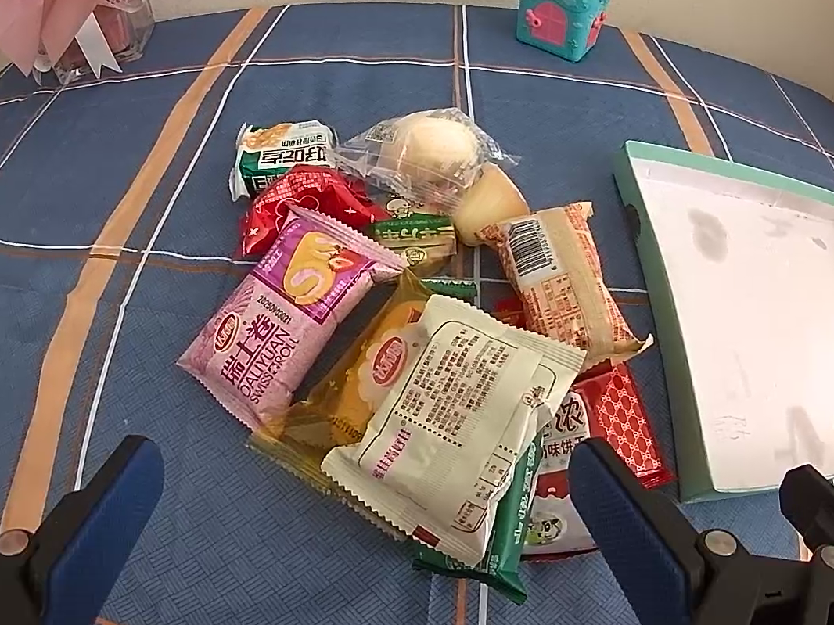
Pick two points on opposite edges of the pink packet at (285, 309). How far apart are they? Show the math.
True size ~ 10.1 cm
Edges: (214, 396), (352, 230)
Apparent size = sqrt((352 - 214)**2 + (396 - 230)**2) = 216 px
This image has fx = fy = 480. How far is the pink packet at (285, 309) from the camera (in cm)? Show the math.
Distance from the camera = focal length * true size / apparent size = 480 * 10.1 / 216 = 22.4 cm
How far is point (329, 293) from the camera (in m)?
0.21
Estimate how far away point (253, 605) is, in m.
0.17
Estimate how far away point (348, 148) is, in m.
0.26
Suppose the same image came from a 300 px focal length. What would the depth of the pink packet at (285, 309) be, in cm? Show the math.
Distance from the camera = focal length * true size / apparent size = 300 * 10.1 / 216 = 14.0 cm
